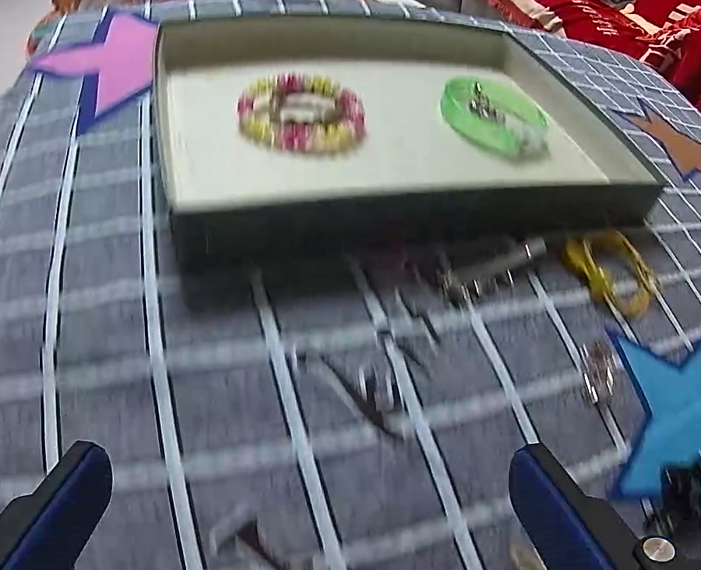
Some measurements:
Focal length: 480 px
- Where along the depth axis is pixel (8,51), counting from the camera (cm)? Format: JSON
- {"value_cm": 146.7}
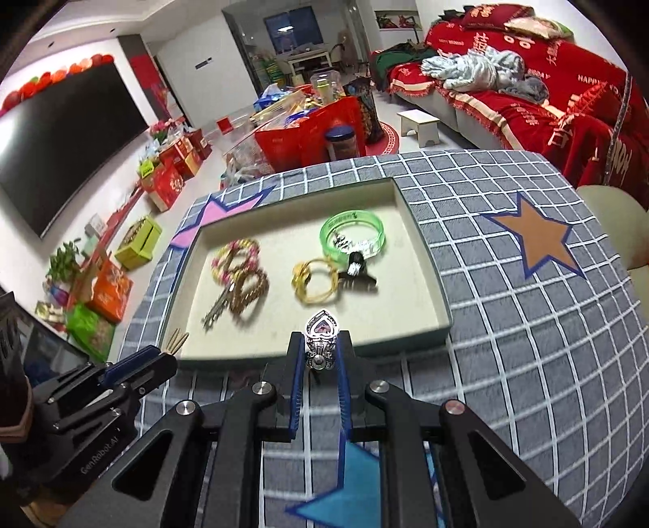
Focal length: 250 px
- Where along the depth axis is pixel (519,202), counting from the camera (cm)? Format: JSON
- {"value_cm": 25.7}
